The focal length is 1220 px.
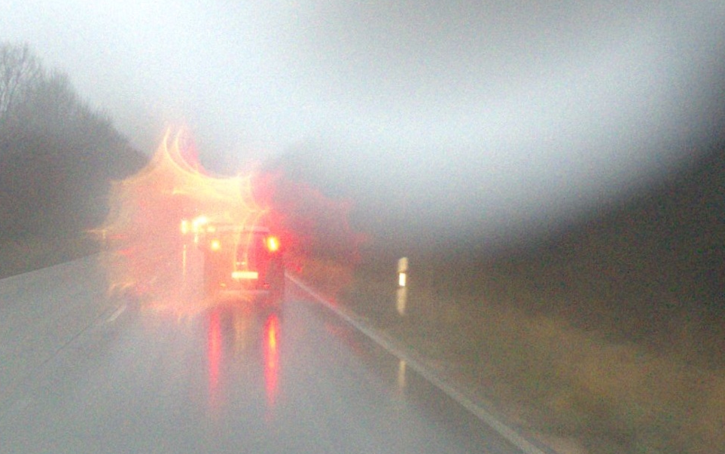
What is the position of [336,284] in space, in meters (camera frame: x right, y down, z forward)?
(-0.41, 0.86, 19.17)

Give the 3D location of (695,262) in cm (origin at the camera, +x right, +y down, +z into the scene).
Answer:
(503, 51, 1907)

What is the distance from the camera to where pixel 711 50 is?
2196cm

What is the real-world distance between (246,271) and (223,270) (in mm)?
461

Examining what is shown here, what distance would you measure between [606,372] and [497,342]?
16.4 ft

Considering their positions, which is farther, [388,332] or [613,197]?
[613,197]

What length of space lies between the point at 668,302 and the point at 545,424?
972 centimetres

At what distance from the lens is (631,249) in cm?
2202

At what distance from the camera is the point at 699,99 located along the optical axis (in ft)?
60.2

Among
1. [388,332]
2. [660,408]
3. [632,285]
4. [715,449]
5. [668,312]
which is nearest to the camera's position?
[715,449]

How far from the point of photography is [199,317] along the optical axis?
929 inches

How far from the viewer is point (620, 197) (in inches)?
889

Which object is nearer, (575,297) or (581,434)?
(581,434)

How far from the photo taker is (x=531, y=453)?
28.4 ft

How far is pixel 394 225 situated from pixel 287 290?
5.13 metres

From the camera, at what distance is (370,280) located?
19.1 metres

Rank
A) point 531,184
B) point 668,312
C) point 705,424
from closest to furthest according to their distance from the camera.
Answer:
point 705,424 → point 668,312 → point 531,184

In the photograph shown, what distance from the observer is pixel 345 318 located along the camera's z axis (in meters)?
19.2

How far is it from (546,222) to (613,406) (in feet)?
65.8

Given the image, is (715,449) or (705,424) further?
(705,424)

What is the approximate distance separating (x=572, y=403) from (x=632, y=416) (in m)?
0.56

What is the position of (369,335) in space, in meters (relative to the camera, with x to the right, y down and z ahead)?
(0.10, 1.63, 19.11)

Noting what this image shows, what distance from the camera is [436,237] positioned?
63.2 ft
